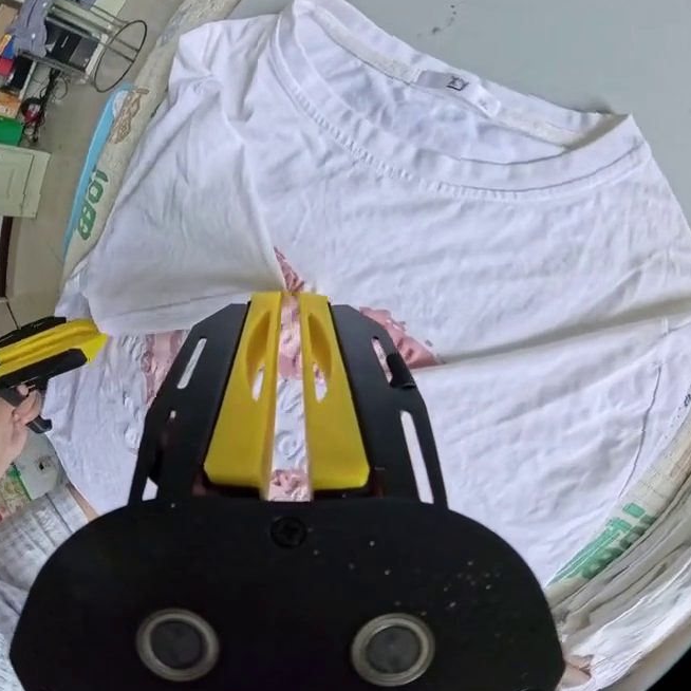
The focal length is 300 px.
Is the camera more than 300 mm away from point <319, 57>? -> no
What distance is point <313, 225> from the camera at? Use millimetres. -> ~181 mm
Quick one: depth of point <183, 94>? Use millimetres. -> ~159 mm
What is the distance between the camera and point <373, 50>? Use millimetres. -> ~138 mm
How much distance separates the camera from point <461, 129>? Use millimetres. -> ~146 mm
